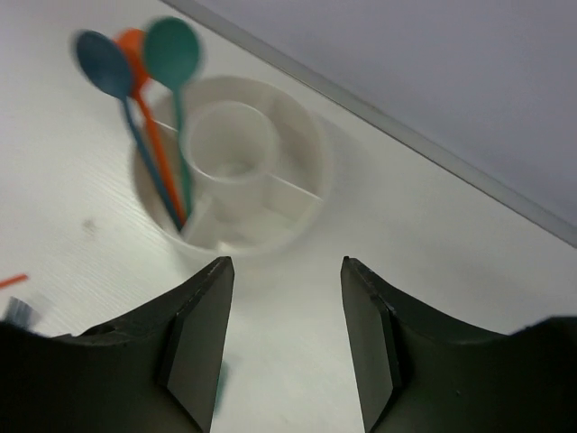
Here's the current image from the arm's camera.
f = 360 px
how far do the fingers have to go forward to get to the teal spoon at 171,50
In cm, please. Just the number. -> 13.0
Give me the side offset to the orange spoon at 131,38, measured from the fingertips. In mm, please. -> 93 to the left
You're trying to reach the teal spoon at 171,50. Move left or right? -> left
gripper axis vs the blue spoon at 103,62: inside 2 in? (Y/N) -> N
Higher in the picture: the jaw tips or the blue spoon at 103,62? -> the blue spoon at 103,62
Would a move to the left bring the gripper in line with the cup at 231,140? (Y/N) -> Y
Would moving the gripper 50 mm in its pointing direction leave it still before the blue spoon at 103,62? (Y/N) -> Y
